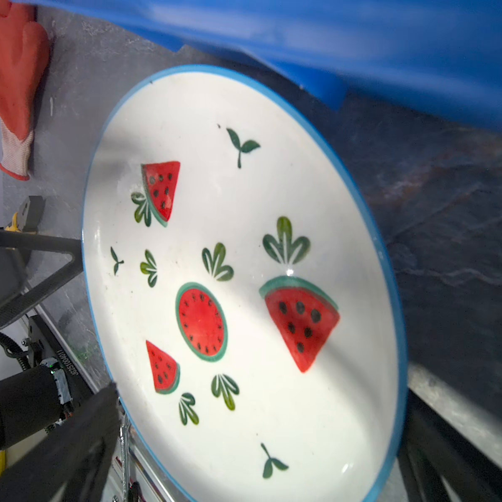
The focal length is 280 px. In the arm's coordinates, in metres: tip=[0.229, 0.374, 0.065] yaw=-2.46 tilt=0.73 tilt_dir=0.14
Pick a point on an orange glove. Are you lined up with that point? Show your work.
Orange glove: pixel (16, 39)
Going straight down, the gripper lands at: (294, 363)
Offset right in the image ≈ -0.312 m
Offset up in the image ≈ 0.214 m
Image right, in the arm's axes = (cos(yaw), sin(yaw)) = (cos(-2.46), sin(-2.46)) = (-0.777, -0.630)
Image up, in the arm's axes = (-sin(yaw), cos(yaw)) = (0.630, -0.777)
Move = offset right × image right + offset up × image up = -0.312 × (-0.777, -0.630) + 0.214 × (0.630, -0.777) = (0.377, 0.030) m
Goal = tip + move = (0.229, 0.374) + (0.377, 0.030) = (0.606, 0.404) m
Length of the move = √(0.377² + 0.030²) = 0.378 m
Lined up (within 0.02 m)? 0.378 ≥ 0.02, so no
